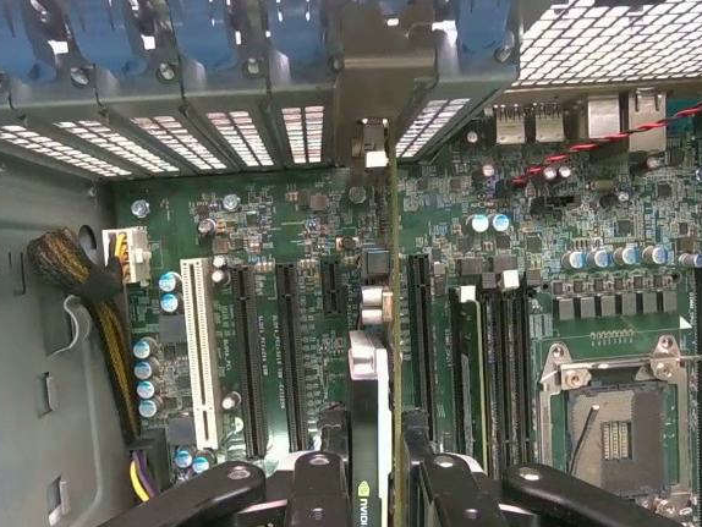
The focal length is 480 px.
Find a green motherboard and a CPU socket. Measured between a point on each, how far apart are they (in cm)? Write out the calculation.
Green motherboard: pixel (296, 225), depth ≈ 22.4 cm
CPU socket: pixel (614, 433), depth ≈ 23.6 cm
Gap across the image ≈ 18.6 cm
Depth gap = 23.6 - 22.4 = 1.2 cm
Straight-line distance = sqrt(gap across the image^2 + depth gap^2) = sqrt(18.6^2 + 1.2^2) = 18.6 cm
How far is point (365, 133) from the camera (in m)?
0.149
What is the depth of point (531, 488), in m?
0.098
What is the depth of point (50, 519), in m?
0.163
